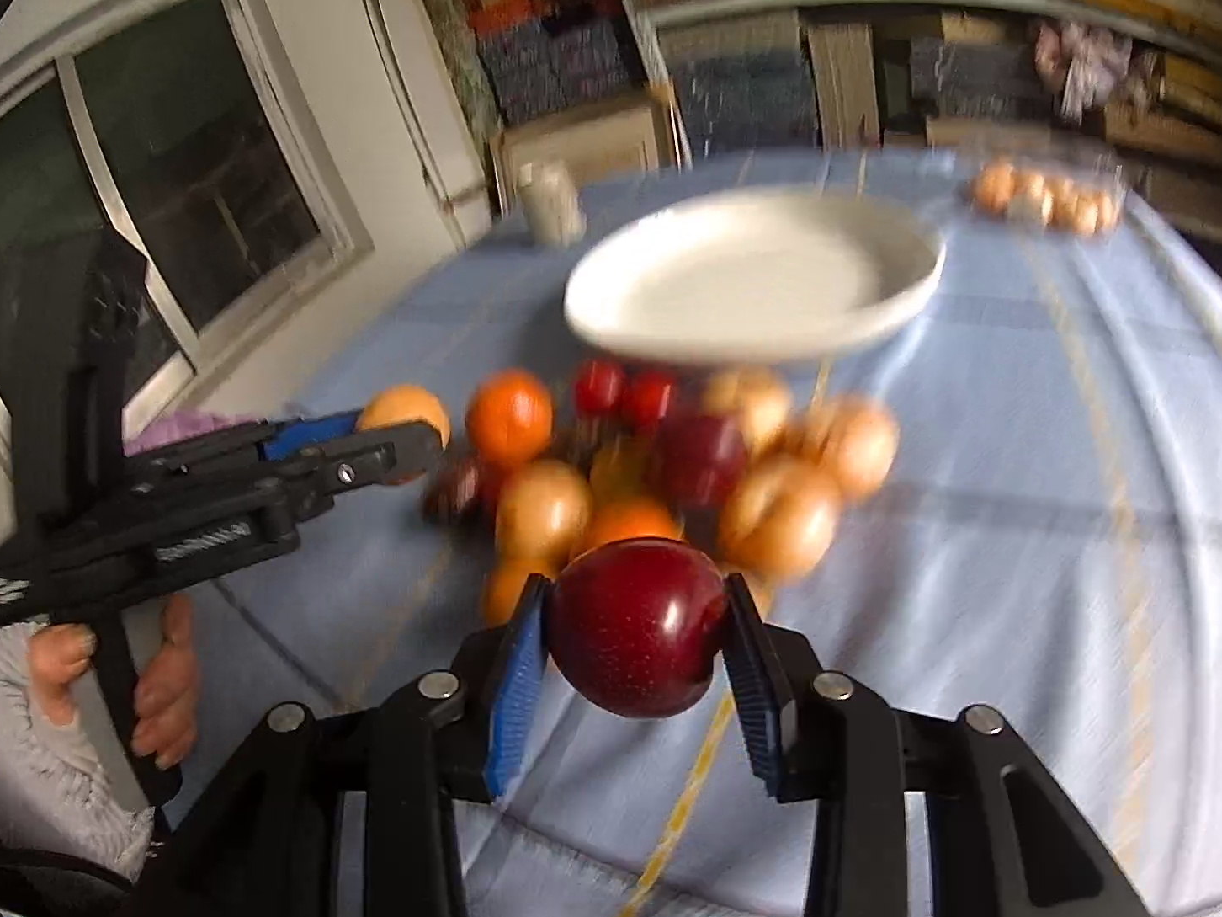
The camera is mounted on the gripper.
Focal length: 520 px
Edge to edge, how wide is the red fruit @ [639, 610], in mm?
36 mm.
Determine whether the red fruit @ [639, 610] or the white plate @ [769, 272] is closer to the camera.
The red fruit.
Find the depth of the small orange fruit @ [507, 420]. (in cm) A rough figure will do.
26 cm.
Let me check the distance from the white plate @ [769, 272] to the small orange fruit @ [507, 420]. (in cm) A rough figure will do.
23 cm.
